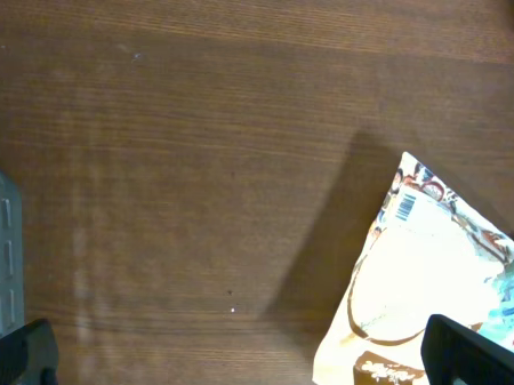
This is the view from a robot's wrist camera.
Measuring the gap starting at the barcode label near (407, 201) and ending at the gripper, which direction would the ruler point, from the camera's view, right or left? left
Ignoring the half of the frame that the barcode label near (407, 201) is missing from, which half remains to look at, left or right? right
